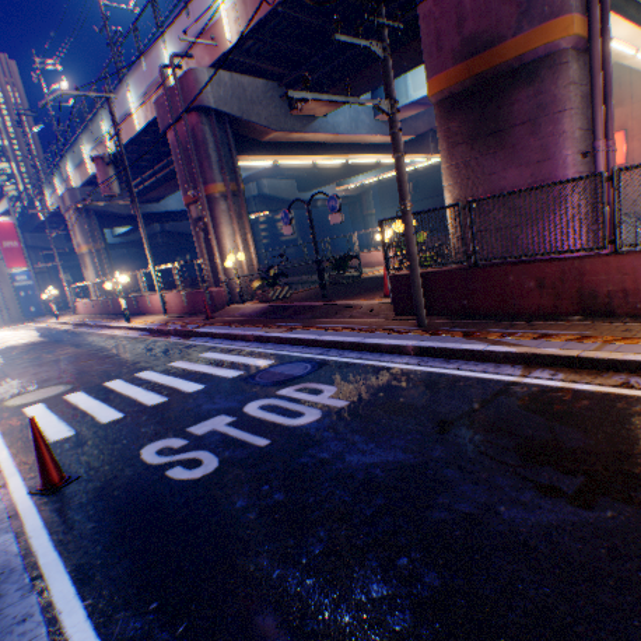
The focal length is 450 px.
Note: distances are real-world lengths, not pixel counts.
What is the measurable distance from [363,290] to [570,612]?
45.8 feet

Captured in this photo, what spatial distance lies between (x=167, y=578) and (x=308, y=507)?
3.84 ft

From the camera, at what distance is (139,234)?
209 ft

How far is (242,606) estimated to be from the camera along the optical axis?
2.79 m

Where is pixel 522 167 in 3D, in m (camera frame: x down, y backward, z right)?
(-3.10, -9.09, 4.17)

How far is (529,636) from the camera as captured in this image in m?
2.15

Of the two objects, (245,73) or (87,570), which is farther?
(245,73)

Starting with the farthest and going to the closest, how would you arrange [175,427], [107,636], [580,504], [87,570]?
[175,427]
[87,570]
[580,504]
[107,636]

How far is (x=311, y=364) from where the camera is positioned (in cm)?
852

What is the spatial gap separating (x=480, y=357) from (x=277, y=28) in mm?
15241

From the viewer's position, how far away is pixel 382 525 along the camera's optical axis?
3.29m

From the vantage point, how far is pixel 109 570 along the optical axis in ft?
11.3

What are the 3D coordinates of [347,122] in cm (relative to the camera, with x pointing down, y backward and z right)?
(-967, -2265, 145)

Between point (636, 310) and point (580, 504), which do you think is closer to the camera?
point (580, 504)

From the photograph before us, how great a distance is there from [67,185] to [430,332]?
127 feet

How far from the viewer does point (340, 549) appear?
3126 millimetres

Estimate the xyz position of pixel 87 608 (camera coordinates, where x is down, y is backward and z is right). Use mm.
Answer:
(1989, -3085, -1590)

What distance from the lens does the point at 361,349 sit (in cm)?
875

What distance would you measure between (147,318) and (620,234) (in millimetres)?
20653

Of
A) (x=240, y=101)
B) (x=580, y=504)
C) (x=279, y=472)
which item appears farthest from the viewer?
(x=240, y=101)

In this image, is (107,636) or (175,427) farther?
(175,427)

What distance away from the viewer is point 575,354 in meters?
5.58

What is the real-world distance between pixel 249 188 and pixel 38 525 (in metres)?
42.6
